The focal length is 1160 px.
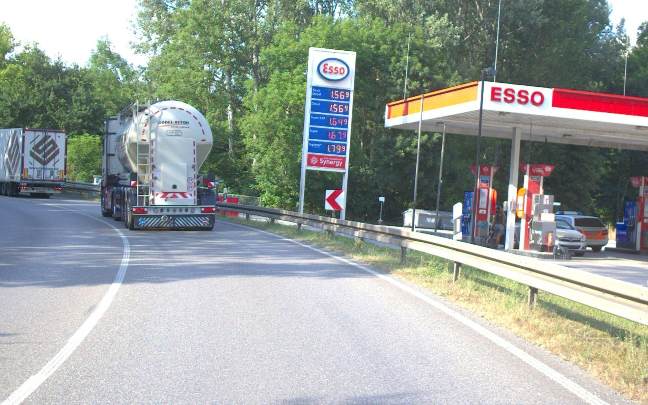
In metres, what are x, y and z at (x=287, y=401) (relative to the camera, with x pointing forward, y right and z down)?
(8.16, -0.24, 1.42)

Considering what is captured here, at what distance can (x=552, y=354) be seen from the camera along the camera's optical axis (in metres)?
10.5

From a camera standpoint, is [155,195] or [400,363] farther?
[155,195]

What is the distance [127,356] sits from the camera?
10227mm

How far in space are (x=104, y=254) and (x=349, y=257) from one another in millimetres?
4982

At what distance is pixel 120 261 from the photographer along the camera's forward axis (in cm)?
2129

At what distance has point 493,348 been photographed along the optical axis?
10.8m

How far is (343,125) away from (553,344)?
32.6 meters

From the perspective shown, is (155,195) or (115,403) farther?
(155,195)

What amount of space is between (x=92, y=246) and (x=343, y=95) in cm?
1912

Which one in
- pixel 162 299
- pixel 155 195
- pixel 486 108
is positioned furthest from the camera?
pixel 486 108

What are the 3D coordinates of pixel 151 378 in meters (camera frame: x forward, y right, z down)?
(9.03, -1.33, 1.40)

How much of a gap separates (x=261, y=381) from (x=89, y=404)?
144 cm

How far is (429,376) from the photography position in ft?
30.5

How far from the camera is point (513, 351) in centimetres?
1061

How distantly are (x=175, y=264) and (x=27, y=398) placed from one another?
12.6 m

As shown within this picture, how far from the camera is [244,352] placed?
413 inches

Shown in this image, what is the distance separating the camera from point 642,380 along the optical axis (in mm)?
8951

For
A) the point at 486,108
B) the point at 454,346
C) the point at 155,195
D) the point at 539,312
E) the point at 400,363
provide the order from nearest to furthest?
1. the point at 400,363
2. the point at 454,346
3. the point at 539,312
4. the point at 155,195
5. the point at 486,108

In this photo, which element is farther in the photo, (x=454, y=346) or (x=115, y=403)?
(x=454, y=346)

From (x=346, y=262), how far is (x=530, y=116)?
20610 mm

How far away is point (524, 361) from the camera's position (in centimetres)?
1004

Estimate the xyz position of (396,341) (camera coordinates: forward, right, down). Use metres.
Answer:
(11.37, 0.73, 1.40)
